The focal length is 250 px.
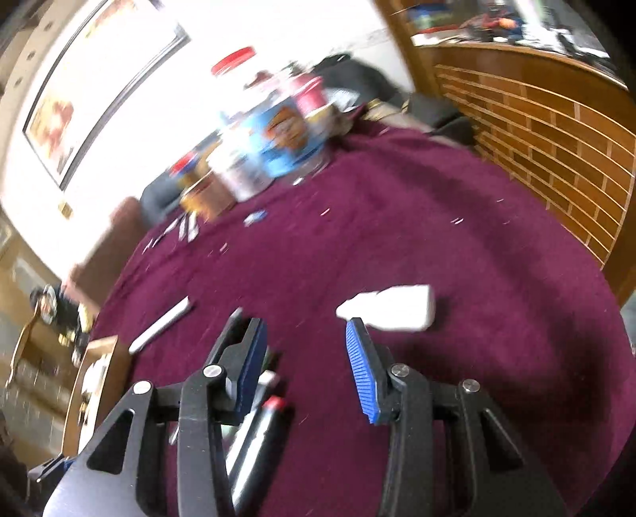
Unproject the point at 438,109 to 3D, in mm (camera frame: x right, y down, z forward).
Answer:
(556, -633, 768)

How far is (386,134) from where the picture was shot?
1.013 ft

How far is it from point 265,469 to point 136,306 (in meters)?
0.419

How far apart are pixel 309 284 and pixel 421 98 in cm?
116.3

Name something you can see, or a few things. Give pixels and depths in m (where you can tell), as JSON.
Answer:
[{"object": "small white bottle", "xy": [390, 308], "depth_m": 0.140}, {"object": "markers", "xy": [258, 421], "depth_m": 0.139}, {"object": "wooden lattice cabinet", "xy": [557, 131]}]

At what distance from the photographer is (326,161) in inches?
13.93

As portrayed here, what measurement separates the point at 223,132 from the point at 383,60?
1.394 m

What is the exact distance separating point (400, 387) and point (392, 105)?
1.335 m

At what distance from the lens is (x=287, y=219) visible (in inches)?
12.20

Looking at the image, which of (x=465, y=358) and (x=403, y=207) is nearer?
(x=465, y=358)

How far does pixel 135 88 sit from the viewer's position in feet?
3.513

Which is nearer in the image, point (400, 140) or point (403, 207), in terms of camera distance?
point (403, 207)

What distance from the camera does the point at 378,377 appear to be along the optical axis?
2.84 inches

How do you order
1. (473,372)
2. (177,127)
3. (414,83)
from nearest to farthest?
(473,372) < (414,83) < (177,127)

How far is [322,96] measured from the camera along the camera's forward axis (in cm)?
39.8

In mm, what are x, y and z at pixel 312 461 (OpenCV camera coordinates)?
(5, 125, 115)

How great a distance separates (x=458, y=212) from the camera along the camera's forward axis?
0.179 m

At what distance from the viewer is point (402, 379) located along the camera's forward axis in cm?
6.9
